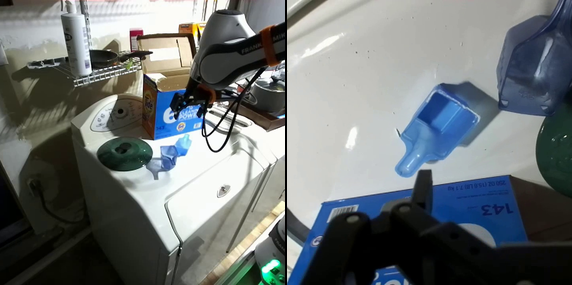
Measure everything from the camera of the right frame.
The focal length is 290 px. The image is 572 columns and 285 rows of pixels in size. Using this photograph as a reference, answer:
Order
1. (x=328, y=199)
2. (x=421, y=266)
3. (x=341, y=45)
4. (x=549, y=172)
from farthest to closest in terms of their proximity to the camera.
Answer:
1. (x=328, y=199)
2. (x=549, y=172)
3. (x=341, y=45)
4. (x=421, y=266)

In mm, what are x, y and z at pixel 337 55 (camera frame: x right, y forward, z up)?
(-102, 336, 96)

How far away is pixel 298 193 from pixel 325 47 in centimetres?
23.6

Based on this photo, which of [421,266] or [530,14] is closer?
[421,266]

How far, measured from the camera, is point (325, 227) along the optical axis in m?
0.413

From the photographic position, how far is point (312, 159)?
0.420 meters

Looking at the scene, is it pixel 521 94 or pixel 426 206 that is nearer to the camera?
pixel 426 206

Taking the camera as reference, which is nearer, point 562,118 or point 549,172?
point 562,118

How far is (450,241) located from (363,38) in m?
0.285

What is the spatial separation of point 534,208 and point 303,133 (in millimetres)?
365

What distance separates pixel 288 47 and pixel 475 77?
211mm

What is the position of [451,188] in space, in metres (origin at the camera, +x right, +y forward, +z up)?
(0.033, 0.427, -0.068)

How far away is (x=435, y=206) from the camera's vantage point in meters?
0.407

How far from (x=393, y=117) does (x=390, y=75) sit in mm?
55

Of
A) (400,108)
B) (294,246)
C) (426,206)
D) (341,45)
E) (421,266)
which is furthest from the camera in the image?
(294,246)

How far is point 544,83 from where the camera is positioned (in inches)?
10.45

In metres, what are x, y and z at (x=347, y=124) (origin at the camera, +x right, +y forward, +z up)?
(-0.104, 0.384, 0.023)

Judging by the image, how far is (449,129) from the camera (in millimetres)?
370

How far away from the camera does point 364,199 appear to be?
1.454 feet

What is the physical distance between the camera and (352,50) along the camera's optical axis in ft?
1.086

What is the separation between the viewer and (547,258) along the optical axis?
8.7cm

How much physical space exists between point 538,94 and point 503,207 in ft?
0.539

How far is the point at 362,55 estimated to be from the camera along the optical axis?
1.093ft
